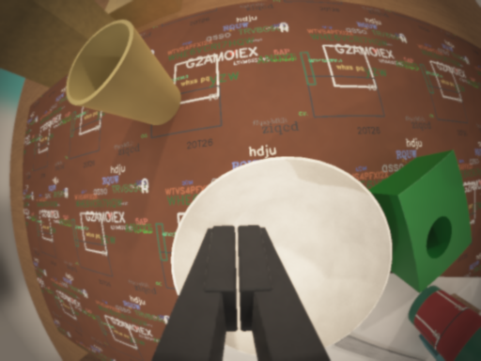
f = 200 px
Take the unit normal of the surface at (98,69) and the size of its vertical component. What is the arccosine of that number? About 84 deg
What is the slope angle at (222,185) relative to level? About 72 deg
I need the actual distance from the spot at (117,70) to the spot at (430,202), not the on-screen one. About 222 mm
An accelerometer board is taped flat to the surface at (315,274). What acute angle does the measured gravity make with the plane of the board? About 90 deg
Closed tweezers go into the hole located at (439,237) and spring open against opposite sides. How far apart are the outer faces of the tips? About 34 mm
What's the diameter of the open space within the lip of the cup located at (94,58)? About 63 mm
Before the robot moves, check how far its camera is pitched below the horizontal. About 81 deg
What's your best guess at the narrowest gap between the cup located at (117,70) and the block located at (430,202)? About 187 mm
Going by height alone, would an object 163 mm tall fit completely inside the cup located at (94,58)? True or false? False
